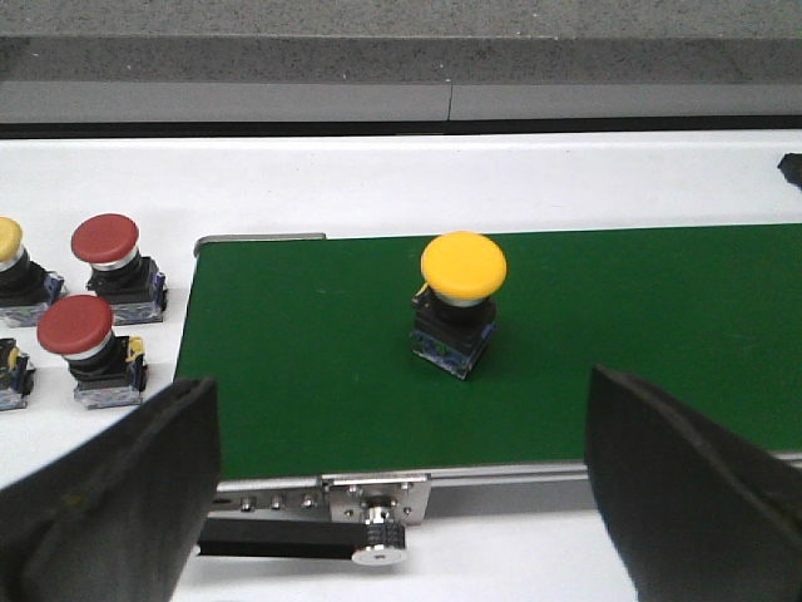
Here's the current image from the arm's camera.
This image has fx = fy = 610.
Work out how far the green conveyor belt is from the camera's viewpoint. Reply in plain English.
33.9 centimeters from the camera.

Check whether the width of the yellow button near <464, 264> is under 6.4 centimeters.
Yes

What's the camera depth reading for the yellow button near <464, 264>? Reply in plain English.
It's about 26.8 centimeters away.

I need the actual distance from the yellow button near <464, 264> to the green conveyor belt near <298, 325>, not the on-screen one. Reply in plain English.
Best guess: 11.5 centimeters.

